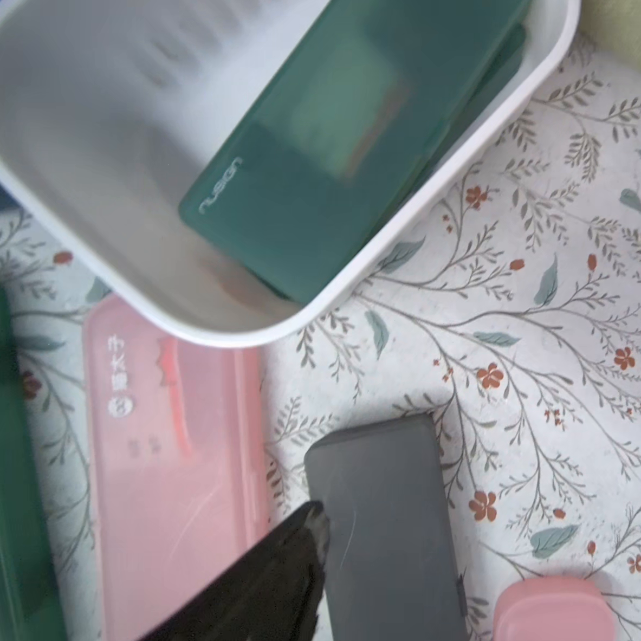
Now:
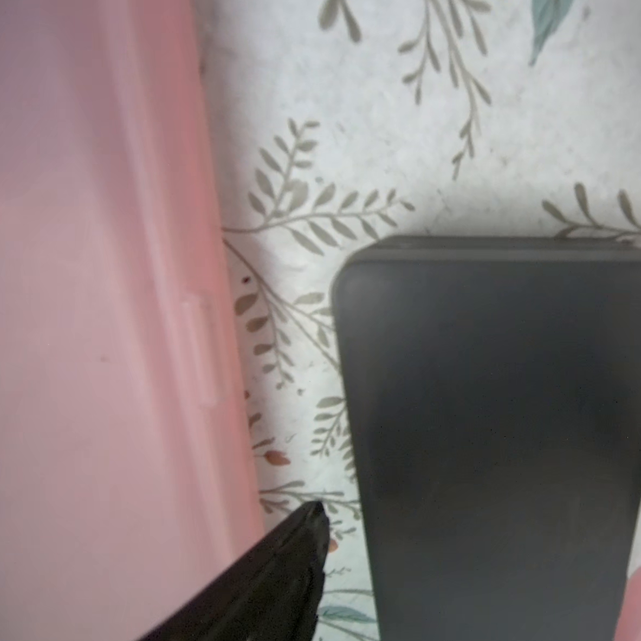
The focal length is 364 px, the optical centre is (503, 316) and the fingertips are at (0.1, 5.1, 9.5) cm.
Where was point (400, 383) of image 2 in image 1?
[332, 491]
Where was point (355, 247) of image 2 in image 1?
[315, 440]
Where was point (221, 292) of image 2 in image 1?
[262, 471]
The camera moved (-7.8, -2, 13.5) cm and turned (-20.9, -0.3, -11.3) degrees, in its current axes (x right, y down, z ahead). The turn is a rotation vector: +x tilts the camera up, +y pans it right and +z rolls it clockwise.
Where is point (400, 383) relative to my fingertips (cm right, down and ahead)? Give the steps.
In image 1: (332, 491)
Lens distortion: small
Without the rotation = (332, 491) rotated by (20.9, 0.3, 11.3) degrees = (332, 315)
Parallax in x = 332 - 400 = -68 px
Pixels from centre = 332 - 503 = -171 px
Depth = (focal length · move right - pixels from centre · move ahead) / parallax = (364 · (-7.8) - (-171) · 13.5) / (-68) = (-2839.2 - (-2308.5)) / (-68) = -530.7 / (-68) = 7.8 cm
Right of the camera = (x - centre x) · depth / focal length = (400 - 503) · 7.8 / 364 = -2.2 cm
Down from the camera = (y - centre y) · depth / focal length = (383 - 316) · 7.8 / 364 = 1.4 cm
From the fingertips = (right, down, depth) - fingertips = (-2.2, 1.4, 7.8) - (0.1, 5.1, 9.5) = (-2.3, -3.7, -1.7) cm
Between the fingers? no
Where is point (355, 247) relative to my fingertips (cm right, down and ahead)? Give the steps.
In image 1: (315, 440)
Lens distortion: small
Without the rotation = (315, 440) rotated by (20.9, 0.3, 11.3) degrees = (317, 266)
Parallax in x = 317 - 355 = -38 px
Pixels from centre = 317 - 503 = -186 px
Depth = (focal length · move right - pixels from centre · move ahead) / parallax = (364 · (-7.8) - (-186) · 13.5) / (-38) = (-2839.2 - (-2511)) / (-38) = -328.2 / (-38) = 8.6 cm
Right of the camera = (x - centre x) · depth / focal length = (355 - 503) · 8.6 / 364 = -3.5 cm
Down from the camera = (y - centre y) · depth / focal length = (247 - 316) · 8.6 / 364 = -1.6 cm
From the fingertips = (right, down, depth) - fingertips = (-3.5, -1.6, 8.6) - (0.1, 5.1, 9.5) = (-3.6, -6.7, -0.9) cm
Between the fingers? no
